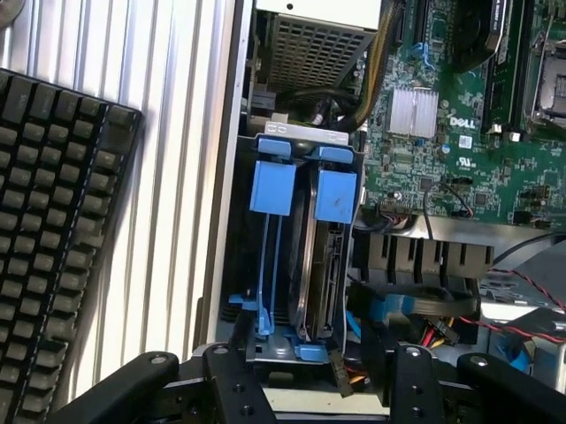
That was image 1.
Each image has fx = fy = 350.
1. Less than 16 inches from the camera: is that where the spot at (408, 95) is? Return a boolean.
true
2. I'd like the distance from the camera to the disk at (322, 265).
7.5 inches
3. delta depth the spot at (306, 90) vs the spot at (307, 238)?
1.9 inches
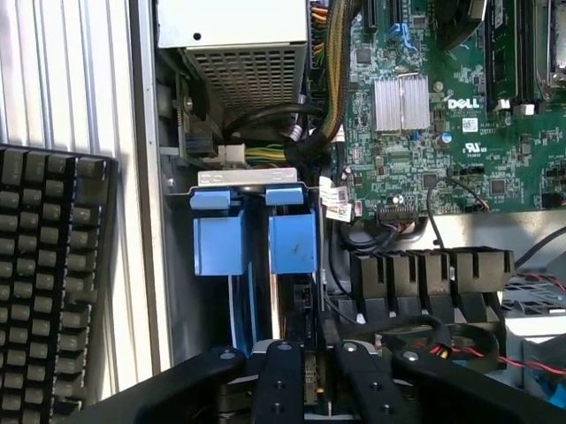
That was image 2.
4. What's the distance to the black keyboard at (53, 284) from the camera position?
11.1 inches
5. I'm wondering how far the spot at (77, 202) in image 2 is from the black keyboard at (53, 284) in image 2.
2.8 inches
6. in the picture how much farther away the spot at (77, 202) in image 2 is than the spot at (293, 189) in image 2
5.4 inches
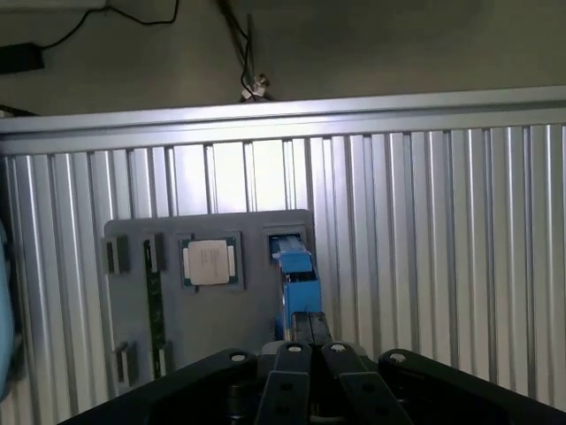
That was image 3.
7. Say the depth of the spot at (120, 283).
13.6 inches
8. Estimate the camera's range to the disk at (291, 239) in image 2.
6.2 inches
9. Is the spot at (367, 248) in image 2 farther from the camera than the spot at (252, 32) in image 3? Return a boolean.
false
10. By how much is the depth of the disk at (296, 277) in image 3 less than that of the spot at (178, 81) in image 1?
5.4 inches
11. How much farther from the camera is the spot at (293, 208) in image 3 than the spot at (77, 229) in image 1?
2.3 inches
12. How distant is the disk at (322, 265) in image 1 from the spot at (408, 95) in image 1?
8.3 inches
